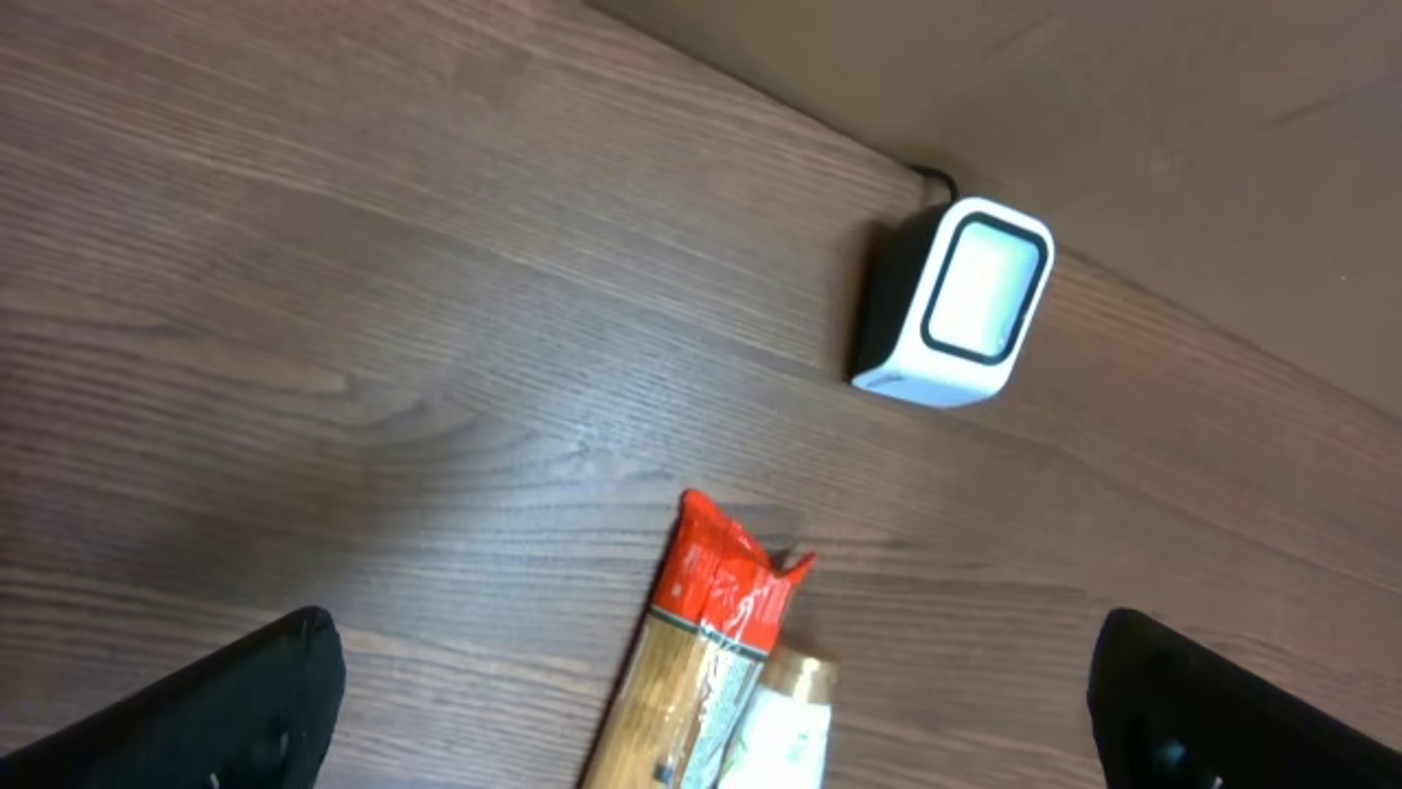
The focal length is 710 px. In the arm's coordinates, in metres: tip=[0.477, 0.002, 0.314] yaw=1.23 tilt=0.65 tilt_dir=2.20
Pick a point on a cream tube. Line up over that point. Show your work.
Cream tube: pixel (776, 755)
Going straight down, the gripper lands at: (467, 493)
Offset right in the image ≈ 0.167 m
Offset up in the image ≈ -0.148 m
Image right, in the arm's axes = (cos(yaw), sin(yaw)) = (cos(1.23), sin(1.23)) = (0.334, 0.942)
Image up, in the arm's axes = (-sin(yaw), cos(yaw)) = (-0.942, 0.334)
Move = offset right × image right + offset up × image up = 0.167 × (0.334, 0.942) + (-0.148) × (-0.942, 0.334) = (0.195, 0.108) m
Goal = tip + move = (0.477, 0.002) + (0.195, 0.108) = (0.672, 0.110) m
Length of the move = √(0.195² + 0.108²) = 0.223 m
Lined up to begin with (within 0.02 m)? 0.223 ≥ 0.02, so no
